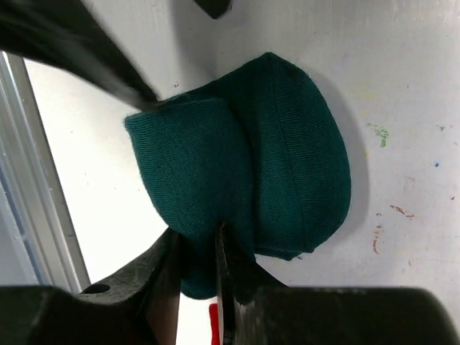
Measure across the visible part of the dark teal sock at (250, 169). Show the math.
Physical size ~ 7.7 cm
Opposite edges: (157, 211), (337, 131)
Size in the image = sqrt((337 - 157)**2 + (211 - 131)**2) = 197 px
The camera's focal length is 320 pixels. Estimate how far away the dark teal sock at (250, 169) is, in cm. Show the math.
Distance = focal length * physical size / size in the image = 320 * 7.7 / 197 = 12.5 cm
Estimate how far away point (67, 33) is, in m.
0.070
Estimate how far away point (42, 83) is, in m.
0.209
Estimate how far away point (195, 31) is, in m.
0.140
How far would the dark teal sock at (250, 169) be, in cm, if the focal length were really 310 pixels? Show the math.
Distance = focal length * physical size / size in the image = 310 * 7.7 / 197 = 12.1 cm
